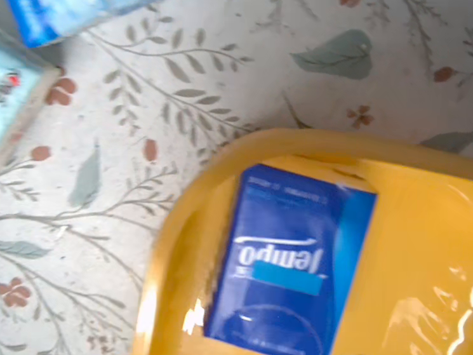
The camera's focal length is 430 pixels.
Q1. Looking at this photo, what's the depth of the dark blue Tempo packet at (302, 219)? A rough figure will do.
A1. 0.16 m.

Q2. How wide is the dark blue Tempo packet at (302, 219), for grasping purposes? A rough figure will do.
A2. About 0.05 m, judging by the image.

